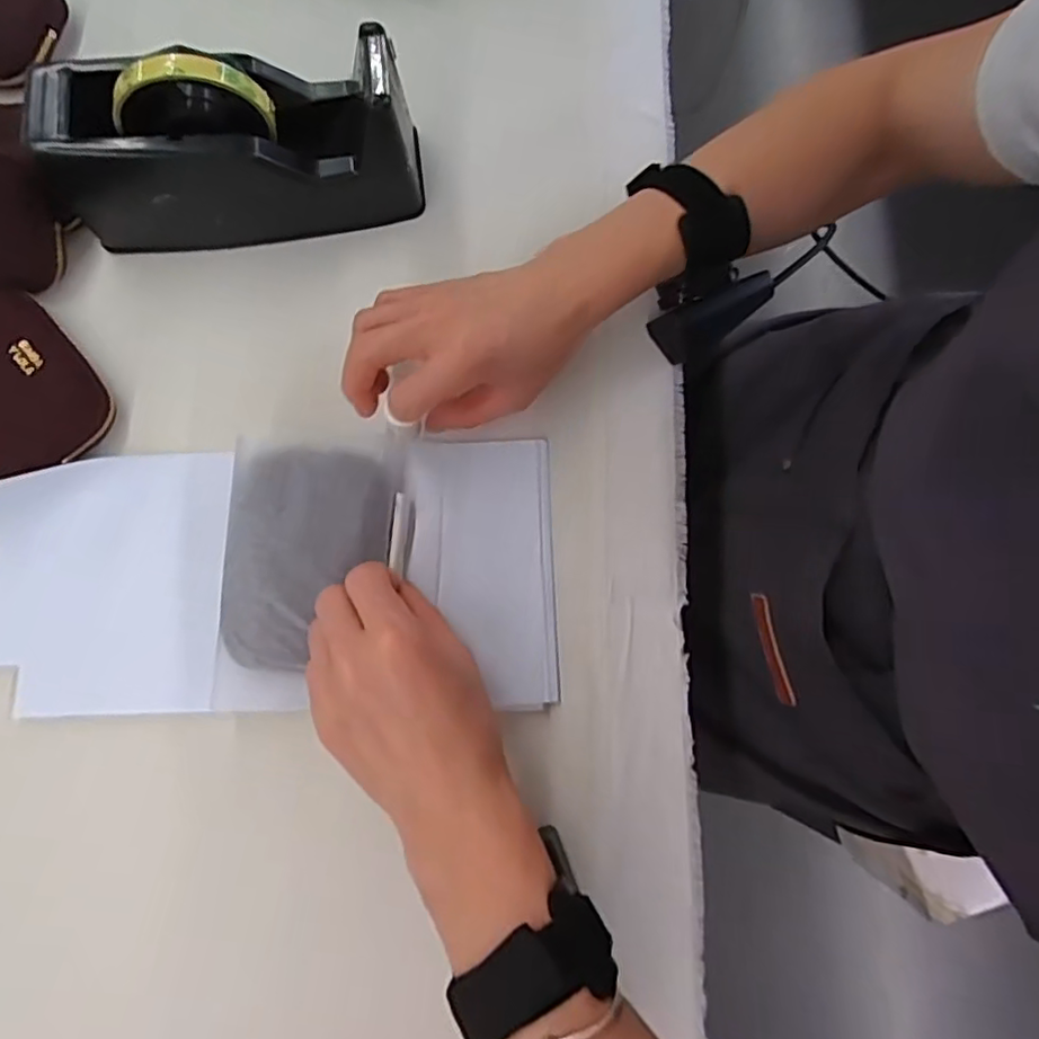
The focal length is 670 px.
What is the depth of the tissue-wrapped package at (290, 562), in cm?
34.5
